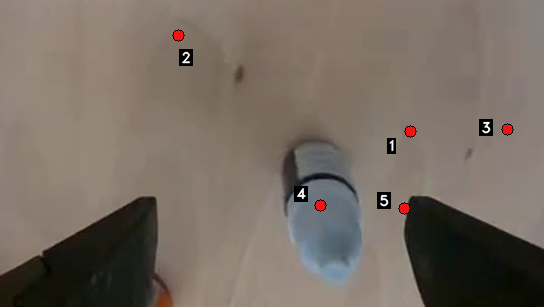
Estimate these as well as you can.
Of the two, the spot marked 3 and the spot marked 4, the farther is the spot marked 3.
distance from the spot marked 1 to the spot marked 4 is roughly 4.1 centimetres
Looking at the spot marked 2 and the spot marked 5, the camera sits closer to the spot marked 2.
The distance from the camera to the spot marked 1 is 14.4 centimetres.
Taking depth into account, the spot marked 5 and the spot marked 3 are 3.7 centimetres apart.
